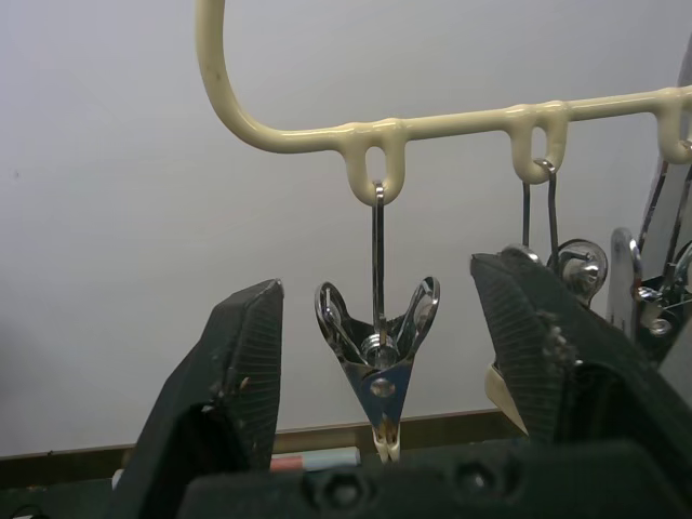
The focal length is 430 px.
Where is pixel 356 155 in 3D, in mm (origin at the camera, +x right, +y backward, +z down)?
(2, -158, -39)

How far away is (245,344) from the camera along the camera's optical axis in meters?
0.07

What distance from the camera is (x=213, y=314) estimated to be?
8.5 cm

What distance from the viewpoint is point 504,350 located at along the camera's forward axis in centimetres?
8.8

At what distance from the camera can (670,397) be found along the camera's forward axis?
62 mm

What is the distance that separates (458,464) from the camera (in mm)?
61

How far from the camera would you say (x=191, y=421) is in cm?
6.4

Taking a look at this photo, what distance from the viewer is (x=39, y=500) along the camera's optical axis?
907mm

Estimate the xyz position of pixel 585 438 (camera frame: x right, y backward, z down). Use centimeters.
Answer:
(3.7, -6.6, 2.8)

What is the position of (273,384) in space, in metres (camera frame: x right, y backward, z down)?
(-0.015, -0.085, 0.025)

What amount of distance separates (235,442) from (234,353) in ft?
0.05

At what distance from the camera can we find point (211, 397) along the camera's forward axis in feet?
0.21

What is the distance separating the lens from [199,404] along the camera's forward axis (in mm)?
64

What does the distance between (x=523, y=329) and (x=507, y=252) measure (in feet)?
0.08

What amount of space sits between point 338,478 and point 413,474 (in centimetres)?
1.1

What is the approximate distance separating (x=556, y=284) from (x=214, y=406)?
6.3cm
